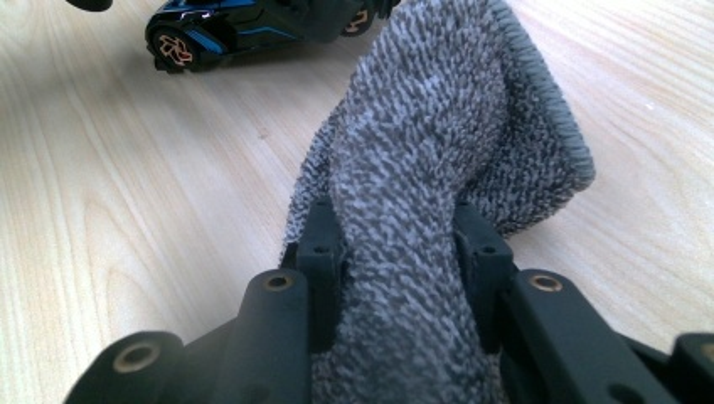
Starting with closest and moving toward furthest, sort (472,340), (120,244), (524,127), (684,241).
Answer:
(472,340)
(524,127)
(684,241)
(120,244)

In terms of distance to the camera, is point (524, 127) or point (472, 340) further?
point (524, 127)

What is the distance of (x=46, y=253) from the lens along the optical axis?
15.1 cm

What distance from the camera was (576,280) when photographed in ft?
0.387

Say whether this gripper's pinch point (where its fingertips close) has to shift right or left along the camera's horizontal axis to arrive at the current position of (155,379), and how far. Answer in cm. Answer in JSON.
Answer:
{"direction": "left", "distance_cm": 3.7}

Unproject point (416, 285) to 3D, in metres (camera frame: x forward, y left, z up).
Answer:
(0.072, -0.012, -0.016)

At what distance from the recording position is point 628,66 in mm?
158

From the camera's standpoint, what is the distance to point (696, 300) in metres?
0.111

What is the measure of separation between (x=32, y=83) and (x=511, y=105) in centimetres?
25.8

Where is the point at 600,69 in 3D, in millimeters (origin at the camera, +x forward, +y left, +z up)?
(159, -107, 58)

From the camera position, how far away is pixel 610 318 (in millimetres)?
111

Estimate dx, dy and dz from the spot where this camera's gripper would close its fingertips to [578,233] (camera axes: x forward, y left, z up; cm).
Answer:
(1.3, -6.8, -0.4)

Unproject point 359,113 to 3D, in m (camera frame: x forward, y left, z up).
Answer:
(0.086, -0.001, 0.021)

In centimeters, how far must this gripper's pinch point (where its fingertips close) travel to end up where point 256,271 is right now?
5.4

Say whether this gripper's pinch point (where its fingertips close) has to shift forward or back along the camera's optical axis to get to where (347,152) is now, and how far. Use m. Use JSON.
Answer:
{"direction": "back", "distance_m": 0.027}

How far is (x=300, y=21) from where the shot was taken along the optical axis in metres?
0.141

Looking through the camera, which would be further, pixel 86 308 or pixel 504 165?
pixel 86 308

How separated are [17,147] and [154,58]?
8.2 cm

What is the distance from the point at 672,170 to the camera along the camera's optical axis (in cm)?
13.2

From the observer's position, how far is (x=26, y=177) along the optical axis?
174 millimetres

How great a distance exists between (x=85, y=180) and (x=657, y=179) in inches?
9.32

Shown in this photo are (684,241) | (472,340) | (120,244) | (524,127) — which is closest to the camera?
(472,340)

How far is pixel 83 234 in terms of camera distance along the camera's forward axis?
0.153 meters

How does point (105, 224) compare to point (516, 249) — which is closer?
point (516, 249)

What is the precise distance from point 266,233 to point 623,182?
13.3 cm

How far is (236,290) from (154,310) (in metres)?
0.031

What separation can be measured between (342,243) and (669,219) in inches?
4.65
